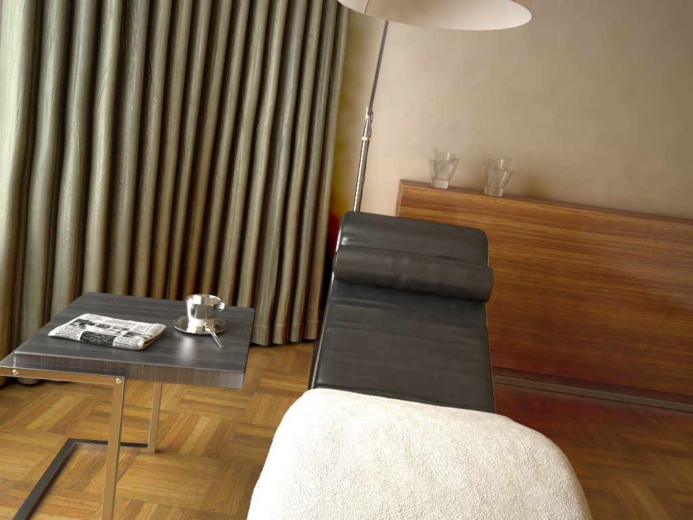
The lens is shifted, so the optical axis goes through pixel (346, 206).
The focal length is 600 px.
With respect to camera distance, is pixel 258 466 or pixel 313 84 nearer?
pixel 258 466

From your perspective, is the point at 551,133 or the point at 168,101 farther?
the point at 551,133

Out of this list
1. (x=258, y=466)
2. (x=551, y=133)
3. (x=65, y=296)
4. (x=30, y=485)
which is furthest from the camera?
(x=551, y=133)

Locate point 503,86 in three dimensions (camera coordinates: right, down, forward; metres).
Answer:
(0.83, -0.64, 3.18)

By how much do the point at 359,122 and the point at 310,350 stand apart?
1226 mm

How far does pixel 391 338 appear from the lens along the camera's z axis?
2008 millimetres

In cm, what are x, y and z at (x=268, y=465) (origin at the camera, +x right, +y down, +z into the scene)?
(-15, 50, 116)

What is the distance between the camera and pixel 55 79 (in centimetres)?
211

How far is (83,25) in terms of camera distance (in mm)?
2138

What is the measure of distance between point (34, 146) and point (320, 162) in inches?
51.1

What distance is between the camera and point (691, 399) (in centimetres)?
290

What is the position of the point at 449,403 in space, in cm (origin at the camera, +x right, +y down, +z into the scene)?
(31, 60, 182)

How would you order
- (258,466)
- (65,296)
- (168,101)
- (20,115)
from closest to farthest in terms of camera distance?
(258,466) < (20,115) < (65,296) < (168,101)

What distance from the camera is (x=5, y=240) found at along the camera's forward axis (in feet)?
6.95

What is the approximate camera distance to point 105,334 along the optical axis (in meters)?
1.47

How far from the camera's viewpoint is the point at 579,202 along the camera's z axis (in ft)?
10.6

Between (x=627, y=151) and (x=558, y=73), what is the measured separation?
557 millimetres

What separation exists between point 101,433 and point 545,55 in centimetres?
269

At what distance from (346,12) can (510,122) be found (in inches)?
41.2

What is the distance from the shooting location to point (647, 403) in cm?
289

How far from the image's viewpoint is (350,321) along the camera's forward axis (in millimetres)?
2046

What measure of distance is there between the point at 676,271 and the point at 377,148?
5.17 feet

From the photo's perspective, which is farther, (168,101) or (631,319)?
(631,319)
